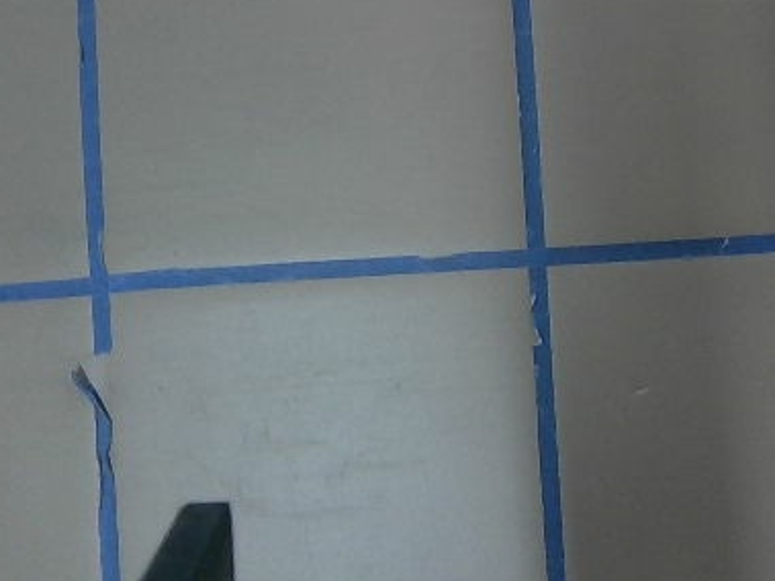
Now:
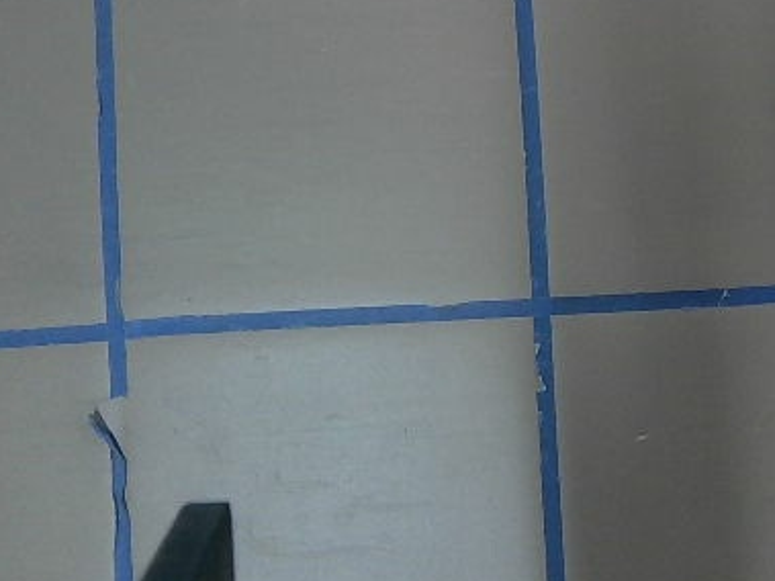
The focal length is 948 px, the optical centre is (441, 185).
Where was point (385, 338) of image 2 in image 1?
[376, 291]
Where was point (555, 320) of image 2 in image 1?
[551, 271]
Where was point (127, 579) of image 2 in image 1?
[113, 546]
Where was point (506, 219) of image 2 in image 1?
[500, 168]
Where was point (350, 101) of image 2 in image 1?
[339, 47]
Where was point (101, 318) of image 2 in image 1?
[84, 272]
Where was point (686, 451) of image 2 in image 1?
[686, 404]
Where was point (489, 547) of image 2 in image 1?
[484, 504]
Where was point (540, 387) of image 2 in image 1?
[537, 340]
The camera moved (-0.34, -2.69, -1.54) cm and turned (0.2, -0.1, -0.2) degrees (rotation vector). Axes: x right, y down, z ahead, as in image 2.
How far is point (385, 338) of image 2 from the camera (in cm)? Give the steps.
In image 1: (376, 291)
Lens distortion: small
Corrected for the turn = (376, 291) rotated by (-0.2, 0.1, 0.2) degrees = (377, 294)
Shift in y = 294 - 338 = -44 px
Pixels from centre = 294 - 185 = 109 px
Depth = (focal length * move down - pixels from centre * move ahead) / shift = (948 * (-2.69) - 109 * (-1.54)) / (-44) = (-2550.12 - (-167.86)) / (-44) = -2382.26 / (-44) = 54.1 cm
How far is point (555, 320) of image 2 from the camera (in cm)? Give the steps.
In image 1: (551, 271)
Lens distortion: small
Corrected for the turn = (551, 271) rotated by (-0.2, 0.1, 0.2) degrees = (552, 275)
Shift in y = 275 - 320 = -45 px
Pixels from centre = 275 - 185 = 90 px
Depth = (focal length * move down - pixels from centre * move ahead) / shift = (948 * (-2.69) - 90 * (-1.54)) / (-45) = (-2550.12 - (-138.6)) / (-45) = -2411.52 / (-45) = 53.6 cm
